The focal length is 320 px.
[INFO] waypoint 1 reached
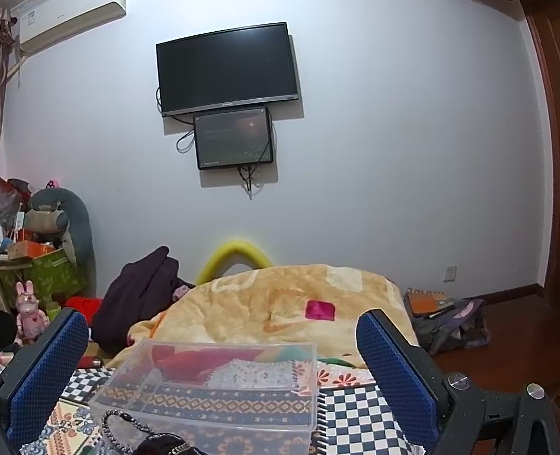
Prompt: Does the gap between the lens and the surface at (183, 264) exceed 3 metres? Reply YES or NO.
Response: NO

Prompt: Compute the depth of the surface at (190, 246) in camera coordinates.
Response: 1.76 metres or so.

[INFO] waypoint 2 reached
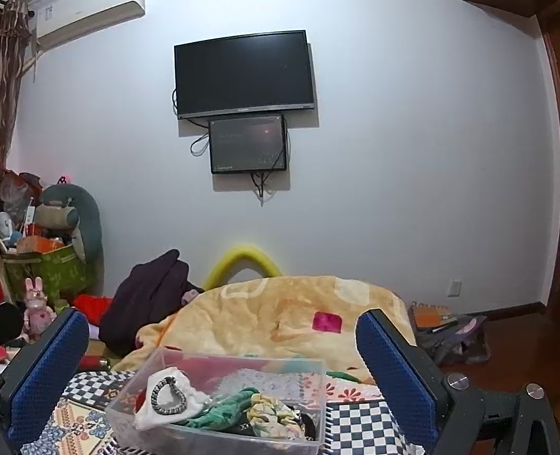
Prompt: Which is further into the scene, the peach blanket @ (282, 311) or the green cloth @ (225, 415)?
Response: The peach blanket, by depth.

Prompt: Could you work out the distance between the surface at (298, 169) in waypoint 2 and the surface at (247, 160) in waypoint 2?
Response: About 0.28 metres, straight-line.

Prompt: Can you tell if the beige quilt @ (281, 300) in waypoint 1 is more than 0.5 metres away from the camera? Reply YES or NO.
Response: YES

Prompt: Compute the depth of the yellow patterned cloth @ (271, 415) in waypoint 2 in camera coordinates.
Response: It's about 0.32 metres away.

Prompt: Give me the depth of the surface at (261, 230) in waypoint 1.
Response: 1.73 metres.

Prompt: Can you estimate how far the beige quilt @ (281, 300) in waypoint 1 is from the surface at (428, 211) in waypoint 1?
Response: Looks like 1.18 metres.

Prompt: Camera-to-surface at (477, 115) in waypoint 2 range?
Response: Maybe 1.55 metres.

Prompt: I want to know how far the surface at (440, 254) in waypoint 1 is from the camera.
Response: That's 1.74 metres.

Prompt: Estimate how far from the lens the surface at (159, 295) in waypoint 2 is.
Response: 1.01 metres, roughly.

